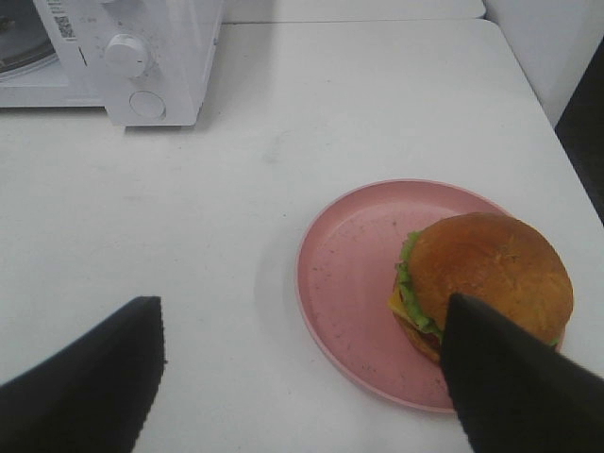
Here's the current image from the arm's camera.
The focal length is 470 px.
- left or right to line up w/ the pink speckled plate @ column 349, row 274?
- right
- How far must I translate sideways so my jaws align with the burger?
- right 11.7 cm
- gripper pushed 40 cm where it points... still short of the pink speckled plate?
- no
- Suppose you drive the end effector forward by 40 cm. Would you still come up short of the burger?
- no
